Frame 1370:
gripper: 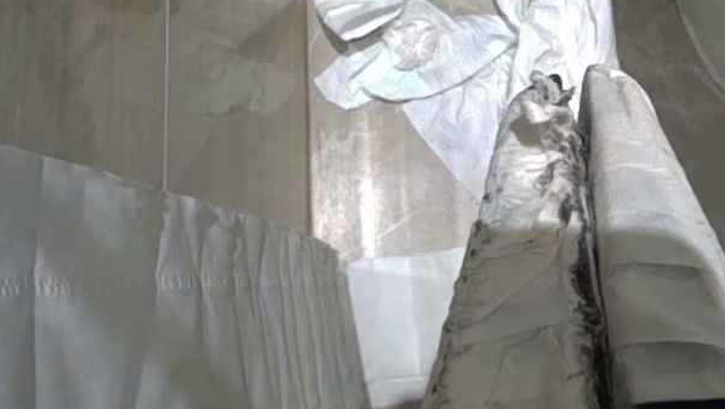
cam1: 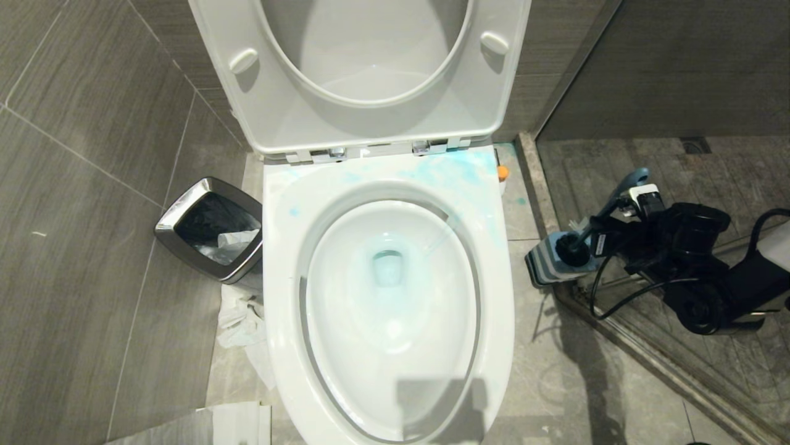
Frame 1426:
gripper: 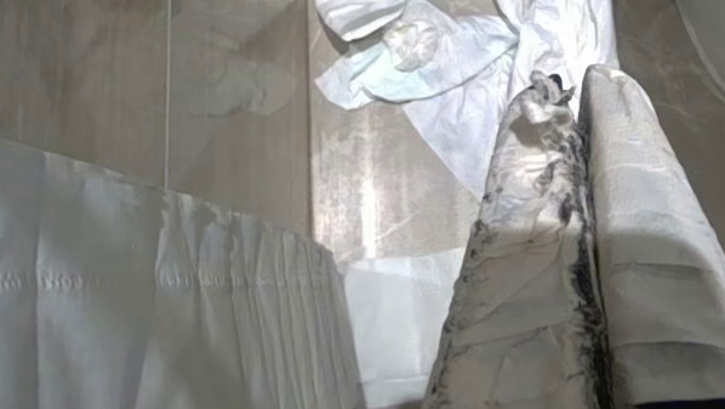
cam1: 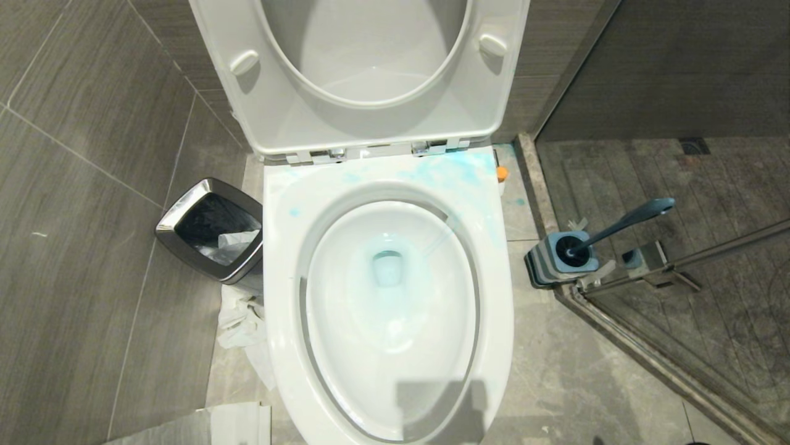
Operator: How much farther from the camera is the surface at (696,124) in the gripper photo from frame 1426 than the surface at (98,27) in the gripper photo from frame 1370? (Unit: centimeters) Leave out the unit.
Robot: 25
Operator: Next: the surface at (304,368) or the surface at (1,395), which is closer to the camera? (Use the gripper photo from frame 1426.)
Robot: surface at (1,395)
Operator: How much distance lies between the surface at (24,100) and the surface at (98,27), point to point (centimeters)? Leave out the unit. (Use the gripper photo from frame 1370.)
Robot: 7
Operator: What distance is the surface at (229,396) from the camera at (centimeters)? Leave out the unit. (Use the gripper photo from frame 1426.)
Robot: 26
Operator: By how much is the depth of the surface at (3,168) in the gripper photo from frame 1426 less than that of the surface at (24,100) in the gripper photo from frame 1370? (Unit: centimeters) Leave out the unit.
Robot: 19
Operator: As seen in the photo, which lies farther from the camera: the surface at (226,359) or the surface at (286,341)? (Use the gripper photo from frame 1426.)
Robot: surface at (286,341)
